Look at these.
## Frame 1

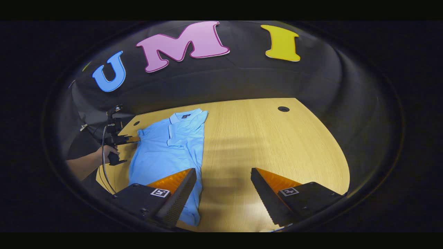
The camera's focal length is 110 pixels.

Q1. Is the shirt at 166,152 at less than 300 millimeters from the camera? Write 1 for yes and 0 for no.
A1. 0

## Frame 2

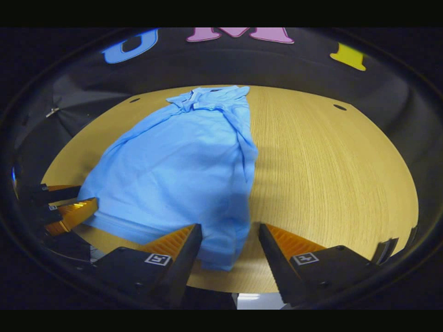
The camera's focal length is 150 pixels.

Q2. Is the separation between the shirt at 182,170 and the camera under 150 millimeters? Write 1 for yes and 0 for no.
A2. 0

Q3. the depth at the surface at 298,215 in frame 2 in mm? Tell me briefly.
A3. About 152 millimeters from the camera.

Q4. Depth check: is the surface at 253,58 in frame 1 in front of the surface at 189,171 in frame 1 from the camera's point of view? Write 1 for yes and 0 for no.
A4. 0

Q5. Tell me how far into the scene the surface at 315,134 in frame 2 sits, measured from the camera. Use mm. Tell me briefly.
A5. The surface at 315,134 in frame 2 sits about 265 millimeters away.

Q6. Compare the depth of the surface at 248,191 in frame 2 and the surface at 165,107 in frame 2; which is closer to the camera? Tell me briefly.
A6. That would be the surface at 248,191 in frame 2.

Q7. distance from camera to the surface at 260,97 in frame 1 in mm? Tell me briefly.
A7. It's roughly 564 millimeters from the lens.

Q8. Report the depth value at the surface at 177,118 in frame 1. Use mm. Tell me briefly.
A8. About 523 millimeters from the camera.

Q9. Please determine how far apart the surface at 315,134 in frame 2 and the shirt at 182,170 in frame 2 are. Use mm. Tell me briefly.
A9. Estimated: 277 millimeters.

